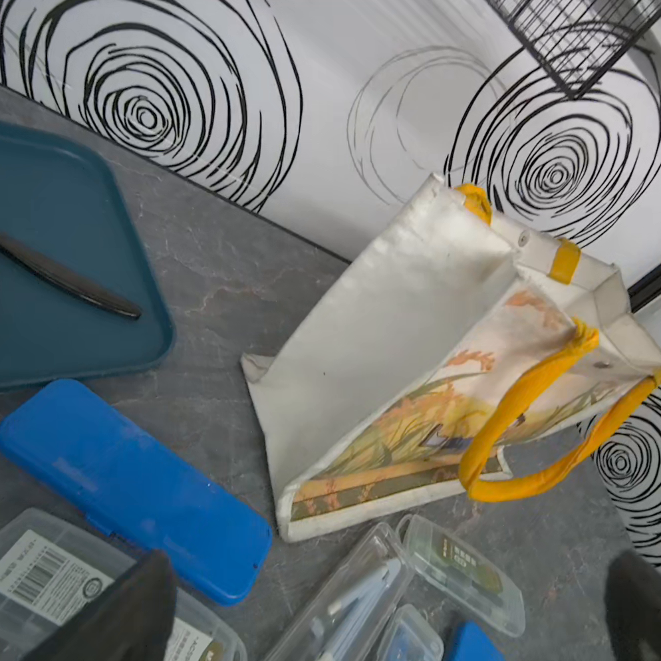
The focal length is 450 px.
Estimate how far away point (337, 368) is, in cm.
33.7
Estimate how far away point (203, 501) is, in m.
0.273
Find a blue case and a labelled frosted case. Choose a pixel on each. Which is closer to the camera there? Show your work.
Blue case: pixel (141, 495), depth ≈ 25.4 cm
Labelled frosted case: pixel (443, 555), depth ≈ 37.2 cm
Compare the depths: 25.4 < 37.2
Closer to the camera: blue case
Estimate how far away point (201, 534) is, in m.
0.263
